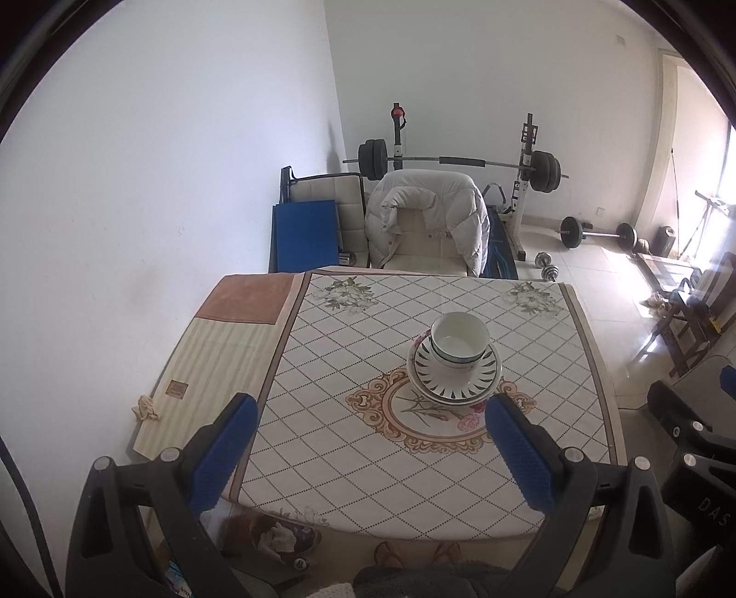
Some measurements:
Between the surface at (409, 115) and the surface at (476, 240), how far is it? Don't use digits.
one hundred forty-two centimetres
Less than 80 centimetres from the camera: is that where the surface at (482, 169) is? (yes/no)
no
In this image, which is closer: the surface at (359, 232) or the surface at (476, 240)?
the surface at (476, 240)
please estimate depth for the surface at (409, 115)
Don't use digits.
one hundred eighty-four centimetres
